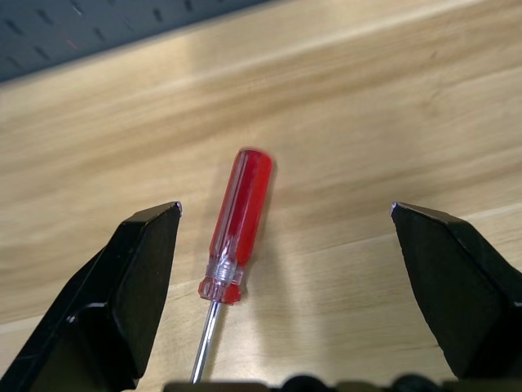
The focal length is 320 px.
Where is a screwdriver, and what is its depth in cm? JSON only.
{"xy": [243, 200], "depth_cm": 16.4}
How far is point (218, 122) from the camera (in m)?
0.199
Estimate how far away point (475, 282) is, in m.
0.066
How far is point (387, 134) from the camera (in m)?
0.178
